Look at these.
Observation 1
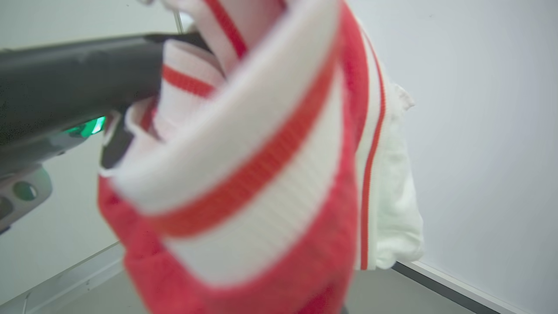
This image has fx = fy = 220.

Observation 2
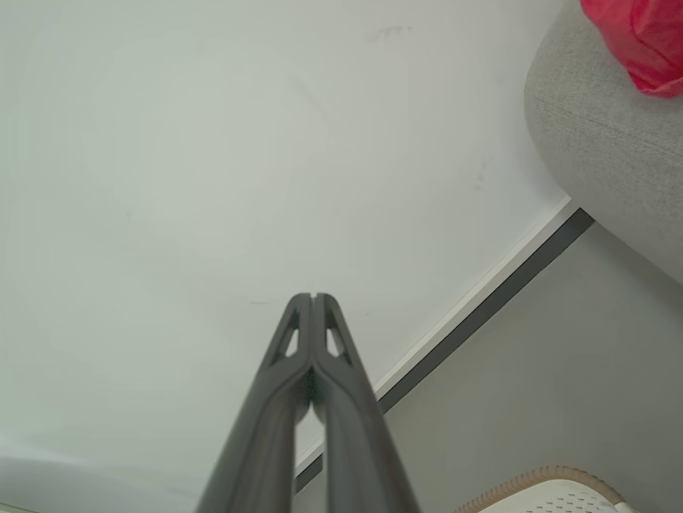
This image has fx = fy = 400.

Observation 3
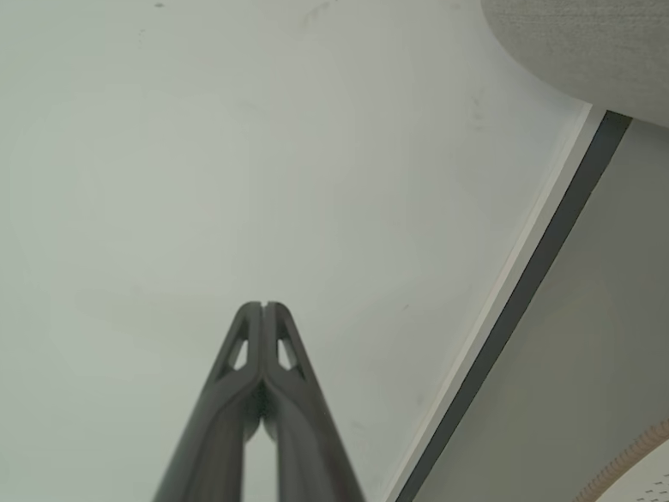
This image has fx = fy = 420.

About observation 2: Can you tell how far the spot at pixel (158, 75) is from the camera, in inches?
18.2 inches.
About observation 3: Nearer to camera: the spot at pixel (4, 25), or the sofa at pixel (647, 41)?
The sofa at pixel (647, 41).
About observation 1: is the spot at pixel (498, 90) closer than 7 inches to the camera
No.
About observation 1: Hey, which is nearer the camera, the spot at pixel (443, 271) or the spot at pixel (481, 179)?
The spot at pixel (481, 179).
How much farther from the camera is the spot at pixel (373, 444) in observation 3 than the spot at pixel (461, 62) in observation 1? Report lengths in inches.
19.1 inches.
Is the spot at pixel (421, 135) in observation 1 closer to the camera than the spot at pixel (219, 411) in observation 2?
Yes.
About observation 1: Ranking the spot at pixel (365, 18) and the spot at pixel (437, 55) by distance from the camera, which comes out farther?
The spot at pixel (365, 18).
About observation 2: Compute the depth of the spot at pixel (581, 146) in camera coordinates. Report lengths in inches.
12.3 inches.
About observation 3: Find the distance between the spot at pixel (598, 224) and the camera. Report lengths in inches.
24.6 inches.
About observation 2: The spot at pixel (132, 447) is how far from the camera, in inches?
32.1 inches.
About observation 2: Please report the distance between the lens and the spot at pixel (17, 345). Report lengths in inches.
25.3 inches.
